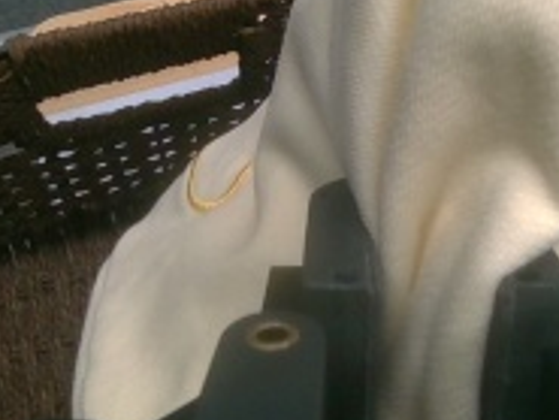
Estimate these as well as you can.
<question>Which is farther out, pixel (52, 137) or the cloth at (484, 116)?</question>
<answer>Pixel (52, 137) lies farther out.</answer>
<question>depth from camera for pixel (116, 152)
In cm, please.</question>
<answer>Its depth is about 29.5 cm.</answer>
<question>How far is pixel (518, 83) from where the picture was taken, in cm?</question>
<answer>Approximately 7.3 cm.</answer>
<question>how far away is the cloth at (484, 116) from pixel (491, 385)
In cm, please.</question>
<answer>Estimated: 3.4 cm.</answer>
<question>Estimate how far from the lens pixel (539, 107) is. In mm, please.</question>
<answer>Pixel (539, 107) sits about 73 mm away.</answer>
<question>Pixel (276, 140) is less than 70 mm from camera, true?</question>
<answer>no</answer>
